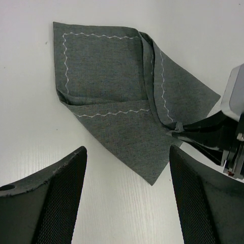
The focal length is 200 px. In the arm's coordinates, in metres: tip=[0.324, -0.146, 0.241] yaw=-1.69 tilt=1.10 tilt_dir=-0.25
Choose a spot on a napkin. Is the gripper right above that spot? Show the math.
Napkin: at (110, 76)
Where the gripper would land: (97, 157)
Offset right in the image ~ 0.020 m
Offset up in the image ~ 0.158 m
Image right, in the arm's axes = (cos(yaw), sin(yaw)) = (cos(-1.69), sin(-1.69)) = (-0.119, -0.993)
Image up, in the arm's axes = (-sin(yaw), cos(yaw)) = (0.993, -0.119)
Move = offset right * image right + offset up * image up = 0.020 * (-0.119, -0.993) + 0.158 * (0.993, -0.119) = (0.155, -0.039) m
New position = tip + move = (0.324, -0.146) + (0.155, -0.039) = (0.479, -0.185) m
Distance to move = sqrt(0.155**2 + (-0.039)**2) = 0.160 m
Lined up (within 0.02 m)? 0.160 >= 0.02, so no
